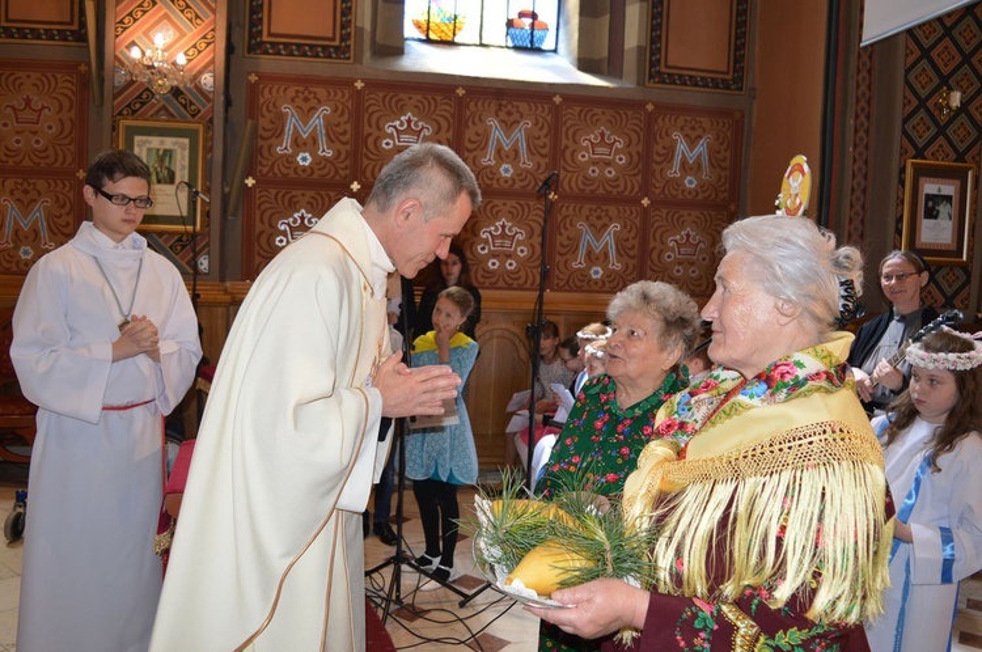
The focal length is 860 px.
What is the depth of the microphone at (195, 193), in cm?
689.5
